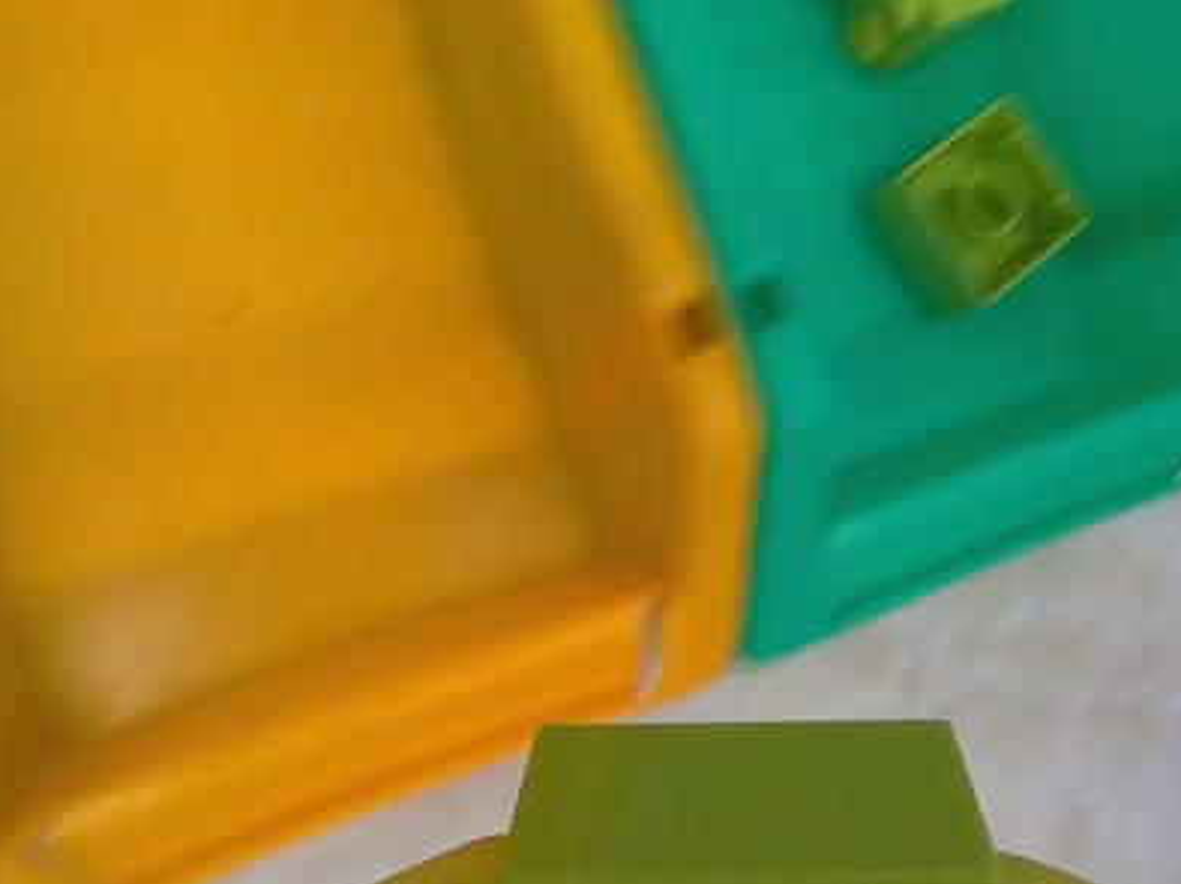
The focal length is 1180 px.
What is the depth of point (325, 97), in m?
0.218
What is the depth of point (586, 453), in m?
0.214
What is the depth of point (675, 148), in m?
0.160
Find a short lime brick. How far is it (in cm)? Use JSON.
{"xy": [981, 208], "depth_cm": 24.2}
